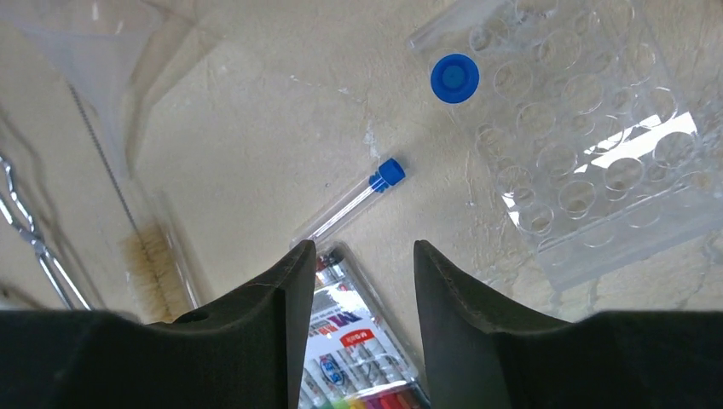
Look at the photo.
Query: Which is nearer to the camera, would you say: the spot at (x=72, y=180) or the spot at (x=525, y=216)?
Result: The spot at (x=525, y=216).
Query: Which is nearer to the camera, would you say: the spot at (x=668, y=209) or the spot at (x=473, y=294)?
Result: The spot at (x=473, y=294).
Query: What's the z-distance of the spot at (x=640, y=191) from the camera, in centimeters?
Result: About 18.1 centimeters.
Query: The spot at (x=552, y=68) — depth, in centimeters?
Result: About 17.0 centimeters.
Query: How far does the spot at (x=625, y=147) lie from the point of view of this shot, in centimeters?
Result: About 17.6 centimeters.
Query: What is the true 3D distance from the spot at (x=640, y=191) to the spot at (x=552, y=68), in centimeters?
Result: About 7.6 centimeters.
Query: Straight-line distance, the spot at (x=625, y=147) to the spot at (x=72, y=180), in centimeters?
Result: About 32.7 centimeters.
